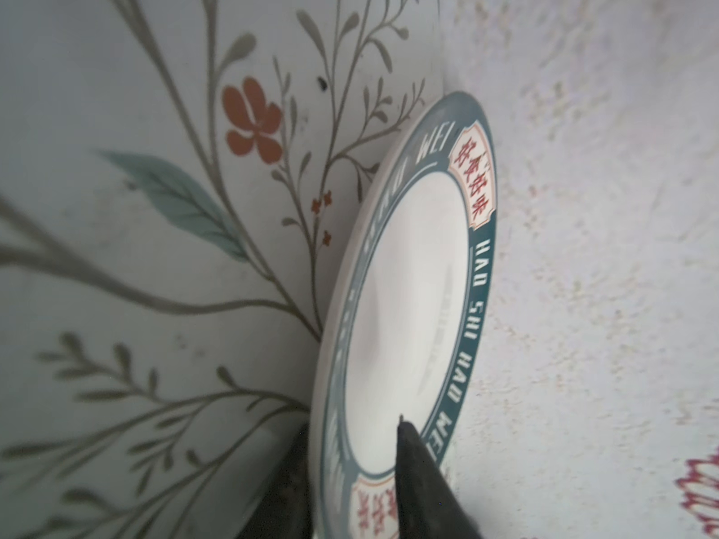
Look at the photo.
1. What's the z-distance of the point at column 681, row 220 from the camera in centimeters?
It's roughly 15.6 centimetres from the lens.
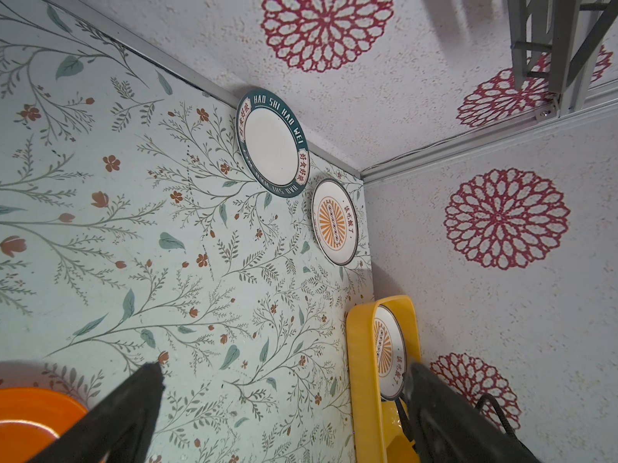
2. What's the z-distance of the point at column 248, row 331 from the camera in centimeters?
It's roughly 36.3 centimetres from the lens.
